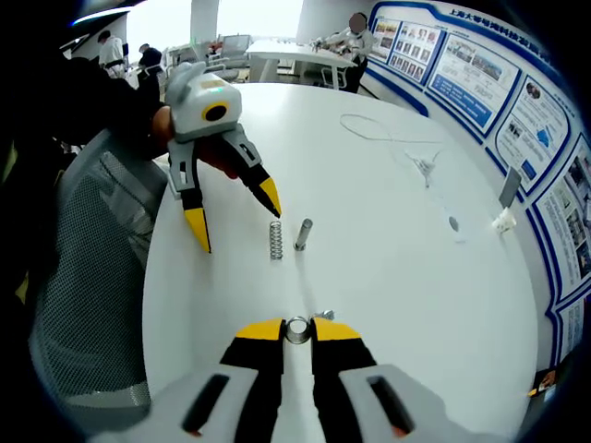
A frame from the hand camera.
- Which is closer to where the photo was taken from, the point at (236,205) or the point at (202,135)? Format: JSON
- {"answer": "point at (202,135)"}
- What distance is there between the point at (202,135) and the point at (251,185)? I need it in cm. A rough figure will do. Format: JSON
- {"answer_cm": 9}
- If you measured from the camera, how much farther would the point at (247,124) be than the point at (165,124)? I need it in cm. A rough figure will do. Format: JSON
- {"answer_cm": 25}
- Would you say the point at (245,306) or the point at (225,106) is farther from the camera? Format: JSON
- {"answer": "point at (245,306)"}
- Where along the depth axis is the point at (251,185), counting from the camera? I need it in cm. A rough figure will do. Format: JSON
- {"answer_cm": 23}
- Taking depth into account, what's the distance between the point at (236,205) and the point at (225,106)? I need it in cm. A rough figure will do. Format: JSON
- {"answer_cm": 16}
